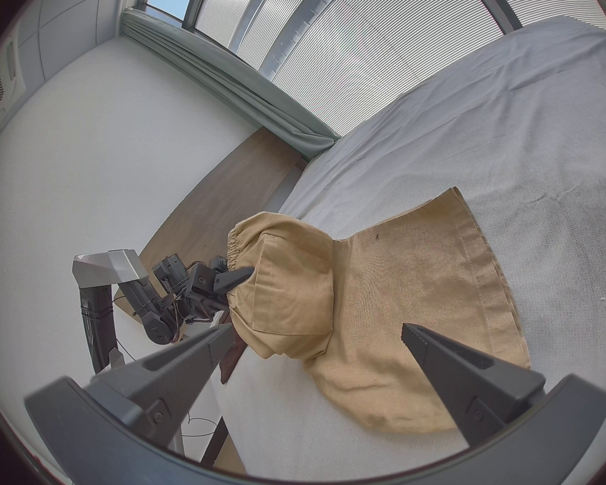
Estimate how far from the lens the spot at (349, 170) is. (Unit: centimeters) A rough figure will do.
about 59 cm
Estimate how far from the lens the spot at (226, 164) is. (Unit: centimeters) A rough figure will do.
about 106 cm
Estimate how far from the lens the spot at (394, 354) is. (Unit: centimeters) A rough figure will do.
about 16 cm
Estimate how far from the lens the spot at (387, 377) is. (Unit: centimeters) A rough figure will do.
about 15 cm
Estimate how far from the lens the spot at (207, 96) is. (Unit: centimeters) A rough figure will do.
about 109 cm
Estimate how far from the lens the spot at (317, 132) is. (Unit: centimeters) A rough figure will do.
about 116 cm
